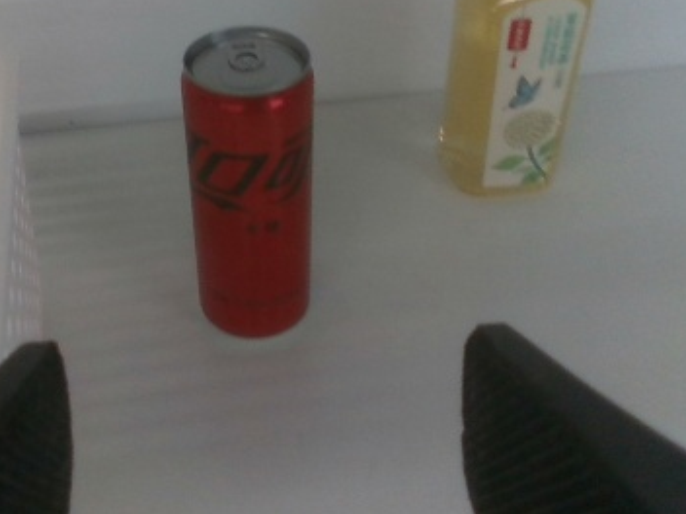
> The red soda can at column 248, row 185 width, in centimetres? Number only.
5.1
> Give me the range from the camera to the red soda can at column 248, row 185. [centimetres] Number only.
35.9
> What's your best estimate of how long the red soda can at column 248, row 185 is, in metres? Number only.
0.145
